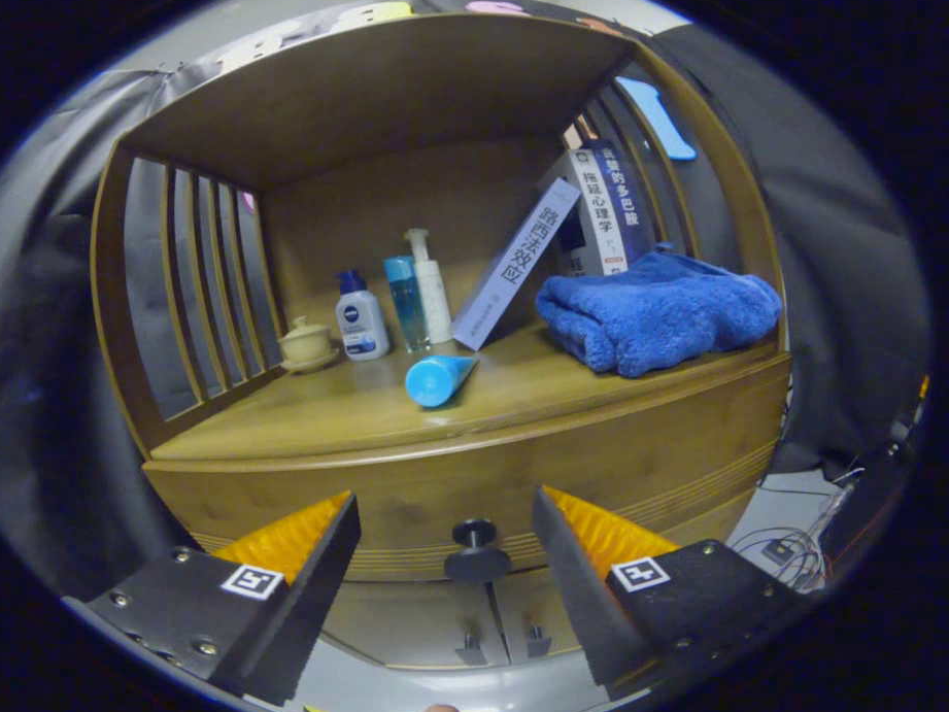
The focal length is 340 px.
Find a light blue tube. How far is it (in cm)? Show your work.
Pixel: (439, 379)
Opposite edges: (418, 361), (458, 390)
Size in pixels = sqrt((458 - 418)^2 + (390 - 361)^2) = 49 px
Actual size ≈ 3.2 cm
Distance = focal length * actual size / size in pixels = 340 * 3.2 / 49 = 22.2 cm
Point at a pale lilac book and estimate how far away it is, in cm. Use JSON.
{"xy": [514, 265], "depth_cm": 34.4}
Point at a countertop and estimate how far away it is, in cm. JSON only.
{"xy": [294, 424], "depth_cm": 23.4}
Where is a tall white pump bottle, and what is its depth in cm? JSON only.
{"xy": [431, 286], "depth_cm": 44.7}
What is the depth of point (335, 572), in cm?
9.3
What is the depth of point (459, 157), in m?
0.461
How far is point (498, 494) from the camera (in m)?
0.184
